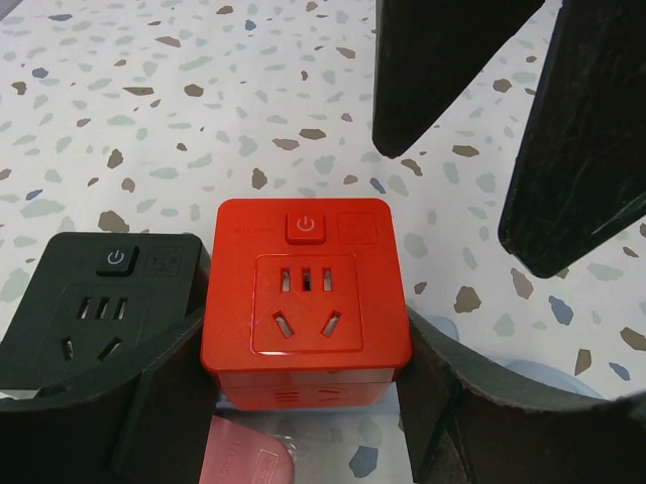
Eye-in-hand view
depth at the surface at (294, 227):
5.0 inches
depth at the surface at (303, 232):
4.9 inches
depth at the surface at (506, 273):
9.7 inches
depth at the surface at (32, 357):
4.9 inches
